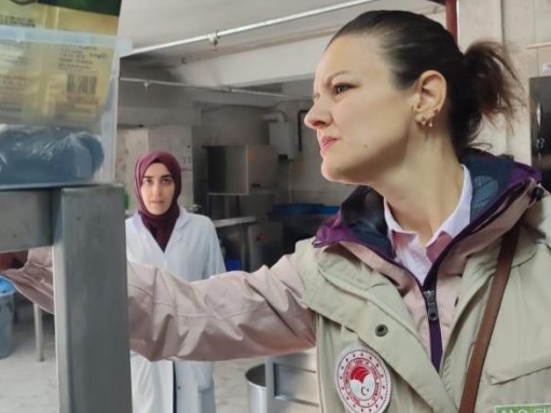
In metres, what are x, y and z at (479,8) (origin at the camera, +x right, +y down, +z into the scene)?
(0.88, -0.87, 2.71)

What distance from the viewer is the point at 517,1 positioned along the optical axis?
2.62 meters

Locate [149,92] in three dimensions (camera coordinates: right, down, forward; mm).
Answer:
(-1304, -1181, 6231)

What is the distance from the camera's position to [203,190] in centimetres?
791

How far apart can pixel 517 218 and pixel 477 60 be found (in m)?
0.38

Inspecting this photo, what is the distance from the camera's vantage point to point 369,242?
1129 mm

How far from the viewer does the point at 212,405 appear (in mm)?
2485

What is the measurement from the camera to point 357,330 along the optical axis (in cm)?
107

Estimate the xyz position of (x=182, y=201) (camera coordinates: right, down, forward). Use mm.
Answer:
(-1030, -63, 6763)

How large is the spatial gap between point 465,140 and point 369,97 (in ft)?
0.89

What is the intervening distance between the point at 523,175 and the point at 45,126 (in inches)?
33.1

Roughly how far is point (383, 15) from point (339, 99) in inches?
8.2

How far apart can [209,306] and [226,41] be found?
4669 mm

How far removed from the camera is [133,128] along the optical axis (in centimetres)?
648

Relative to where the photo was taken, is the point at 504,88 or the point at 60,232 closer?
the point at 60,232

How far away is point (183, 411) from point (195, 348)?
1.43 m

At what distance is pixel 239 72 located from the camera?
5.97 meters

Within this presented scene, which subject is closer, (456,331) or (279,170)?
(456,331)

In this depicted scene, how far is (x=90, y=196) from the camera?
51 centimetres

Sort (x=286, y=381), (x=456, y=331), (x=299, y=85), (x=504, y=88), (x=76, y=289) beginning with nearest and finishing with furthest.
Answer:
(x=76, y=289), (x=456, y=331), (x=504, y=88), (x=286, y=381), (x=299, y=85)

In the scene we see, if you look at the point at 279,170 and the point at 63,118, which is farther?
the point at 279,170

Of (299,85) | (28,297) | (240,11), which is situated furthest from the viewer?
(299,85)

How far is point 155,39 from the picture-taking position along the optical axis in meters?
5.13
